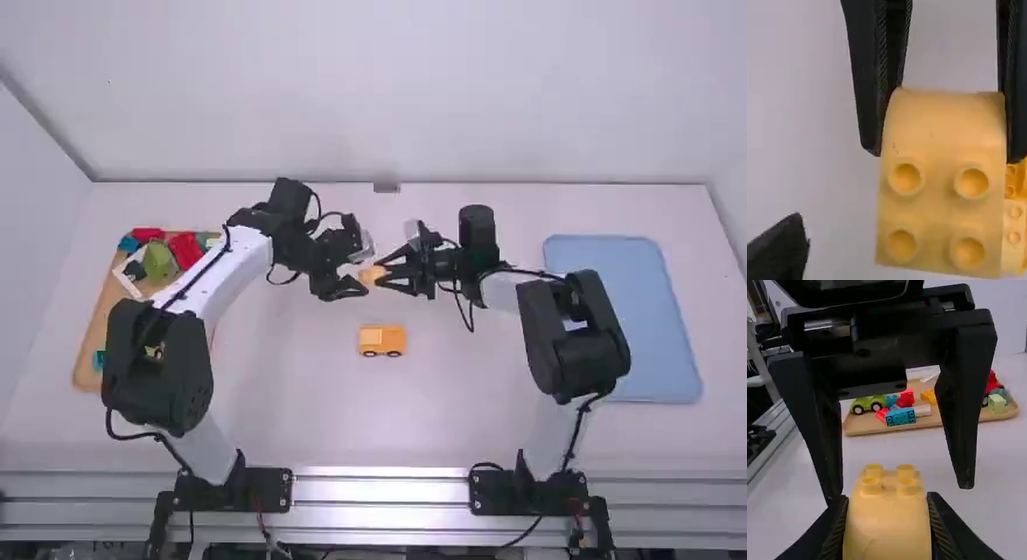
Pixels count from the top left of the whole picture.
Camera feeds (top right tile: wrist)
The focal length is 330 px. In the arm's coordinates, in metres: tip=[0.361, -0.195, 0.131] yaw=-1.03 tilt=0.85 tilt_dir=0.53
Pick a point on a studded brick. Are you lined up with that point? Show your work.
Studded brick: at (938, 211)
Going straight down, the gripper lands at: (919, 229)
Offset right in the image: about 0.004 m
Offset up in the image: about 0.003 m
Image right, in the arm's axes = (cos(yaw), sin(yaw)) = (cos(-1.03), sin(-1.03)) = (0.515, -0.857)
Image up, in the arm's axes = (-sin(yaw), cos(yaw)) = (0.857, 0.515)
Move = offset right * image right + offset up * image up = 0.004 * (0.515, -0.857) + 0.003 * (0.857, 0.515) = (0.005, -0.002) m
Target = tip + move = (0.361, -0.195) + (0.005, -0.002) = (0.366, -0.197) m
Length of the move = sqrt(0.005^2 + (-0.002)^2) = 0.005 m
Lined up (within 0.02 m)? 0.005 < 0.02, so yes
